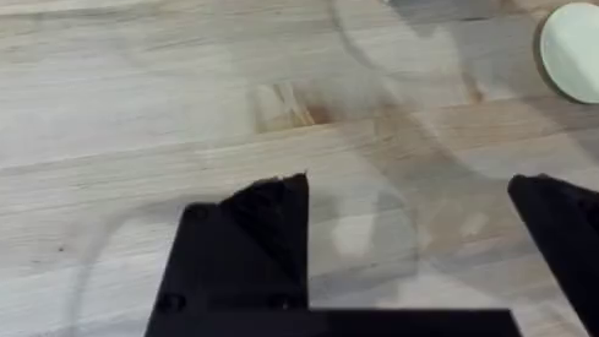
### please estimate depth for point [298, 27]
Maybe 43.6 cm.

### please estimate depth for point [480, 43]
Maybe 46.3 cm.

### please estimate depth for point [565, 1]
Maybe 48.6 cm.

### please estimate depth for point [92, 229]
Maybe 38.6 cm.

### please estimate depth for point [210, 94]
Maybe 41.5 cm.

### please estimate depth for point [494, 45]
Maybe 46.5 cm.

